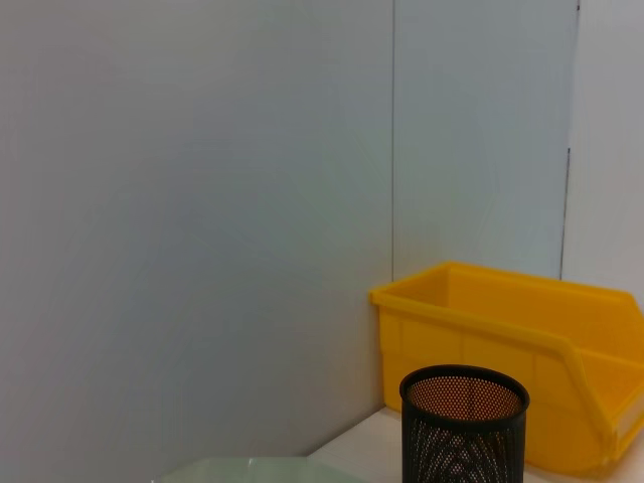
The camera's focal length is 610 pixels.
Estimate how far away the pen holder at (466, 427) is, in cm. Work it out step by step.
True size ≈ 7.6 cm
Opposite edges: (401, 423), (525, 423)
Apparent size = 525 - 401 = 124 px
Distance = focal length · true size / apparent size = 610 · 7.6 / 124 = 37.4 cm
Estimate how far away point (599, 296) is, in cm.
55.1
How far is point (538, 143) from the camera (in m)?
0.784
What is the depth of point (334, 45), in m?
0.488
